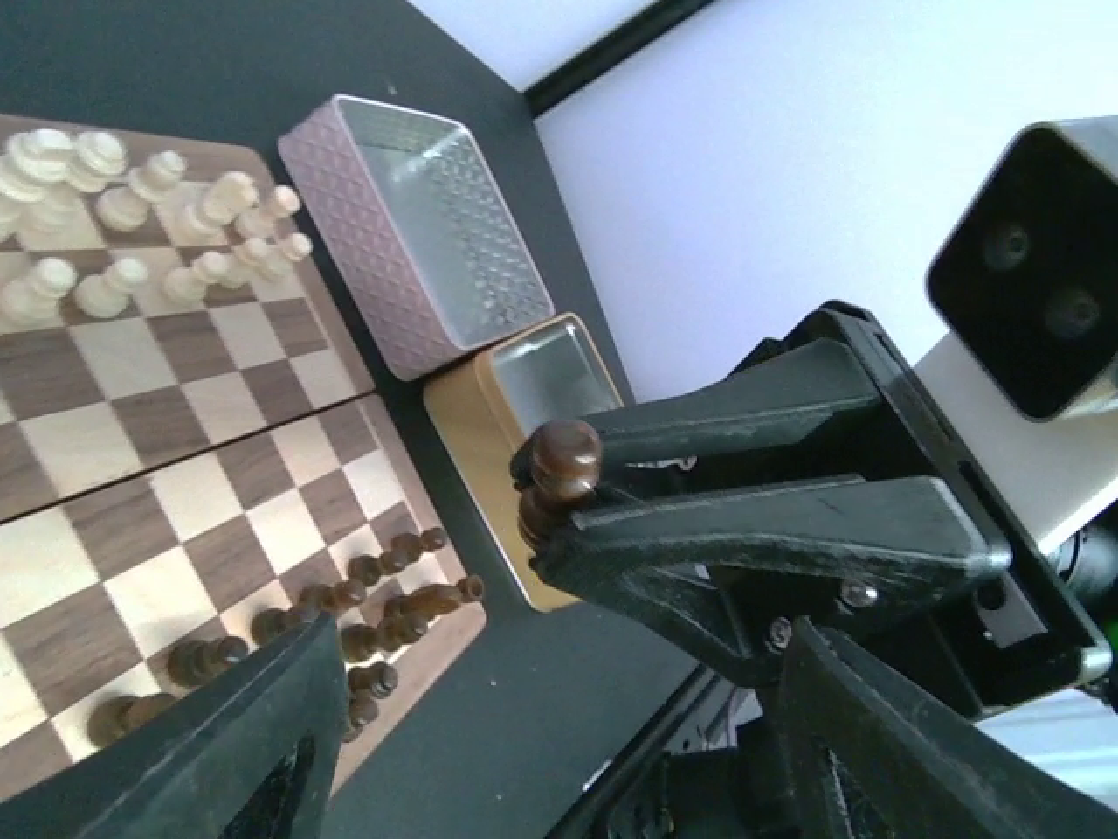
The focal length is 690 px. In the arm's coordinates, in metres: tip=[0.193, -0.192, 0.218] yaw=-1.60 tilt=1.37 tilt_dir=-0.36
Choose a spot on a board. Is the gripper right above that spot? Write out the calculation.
Board: pixel (149, 540)
Going straight down, the gripper lands: left of the image
Gap right in the image ≈ 0.013 m
Gap up in the image ≈ 0.090 m
Image right, in the arm's axes = (cos(yaw), sin(yaw)) = (cos(-1.60), sin(-1.60)) = (-0.029, -1.000)
Image up, in the arm's axes = (-sin(yaw), cos(yaw)) = (1.000, -0.029)
Move = gap right × image right + gap up × image up = 0.013 × (-0.029, -1.000) + 0.090 × (1.000, -0.029) = (0.090, -0.016) m
Goal = tip + move = (0.193, -0.192) + (0.090, -0.016) = (0.283, -0.208) m
Distance to move = √(0.090² + (-0.016)²) = 0.091 m
Lined up (within 0.02 m)? 0.091 ≥ 0.02, so no
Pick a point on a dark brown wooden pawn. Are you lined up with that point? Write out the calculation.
Dark brown wooden pawn: pixel (196, 663)
Going straight down, the gripper lands: left of the image
Gap right in the image ≈ 0.041 m
Gap up in the image ≈ 0.054 m
Image right, in the arm's axes = (cos(yaw), sin(yaw)) = (cos(-1.60), sin(-1.60)) = (-0.029, -1.000)
Image up, in the arm's axes = (-sin(yaw), cos(yaw)) = (1.000, -0.029)
Move = gap right × image right + gap up × image up = 0.041 × (-0.029, -1.000) + 0.054 × (1.000, -0.029) = (0.053, -0.043) m
Goal = tip + move = (0.193, -0.192) + (0.053, -0.043) = (0.246, -0.235) m
Distance to move = √(0.053² + (-0.043)²) = 0.068 m
Lined up (within 0.02 m)? 0.068 ≥ 0.02, so no
